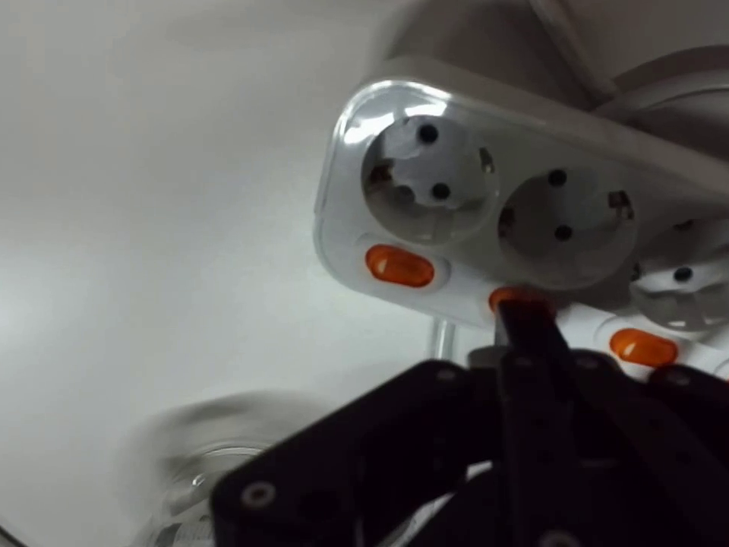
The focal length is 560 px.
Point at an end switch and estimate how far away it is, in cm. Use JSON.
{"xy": [399, 265], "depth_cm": 17.5}
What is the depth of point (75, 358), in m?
0.261
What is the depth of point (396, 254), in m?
0.173
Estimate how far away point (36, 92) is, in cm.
21.1
